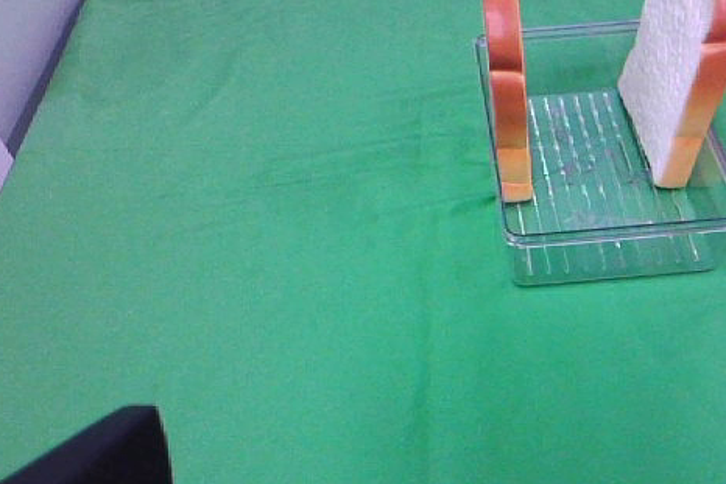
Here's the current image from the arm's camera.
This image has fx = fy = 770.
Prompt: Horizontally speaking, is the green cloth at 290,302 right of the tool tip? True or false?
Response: False

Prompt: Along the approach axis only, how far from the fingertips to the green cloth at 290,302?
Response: 12 in in the pointing direction.

